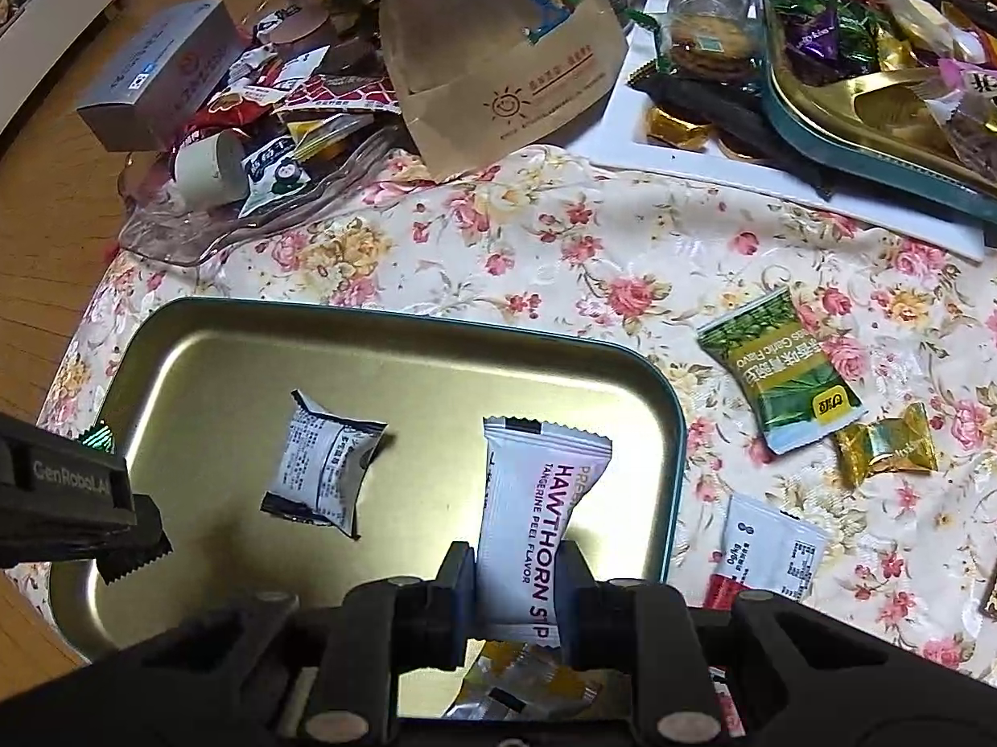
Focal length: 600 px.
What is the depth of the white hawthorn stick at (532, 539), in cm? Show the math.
True size ≈ 5.3 cm
Edges: (518, 641), (550, 422)
Apparent size = √((550 - 518)² + (641 - 422)²) = 221 px
Distance = focal length × true size / apparent size = 600 × 5.3 / 221 = 14.4 cm
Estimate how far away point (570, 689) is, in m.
0.22
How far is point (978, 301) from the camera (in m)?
0.25
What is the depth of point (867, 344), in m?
0.25
